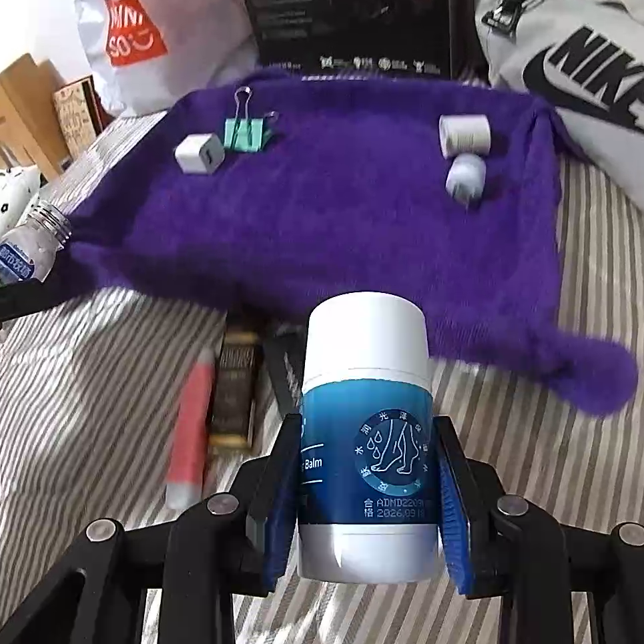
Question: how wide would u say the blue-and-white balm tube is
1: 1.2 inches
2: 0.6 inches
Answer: 1

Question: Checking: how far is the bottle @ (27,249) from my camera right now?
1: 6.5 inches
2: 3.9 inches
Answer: 1

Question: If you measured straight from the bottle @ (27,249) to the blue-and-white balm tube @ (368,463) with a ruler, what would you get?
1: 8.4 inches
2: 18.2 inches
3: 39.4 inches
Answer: 1

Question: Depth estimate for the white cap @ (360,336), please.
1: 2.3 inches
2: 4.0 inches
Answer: 2

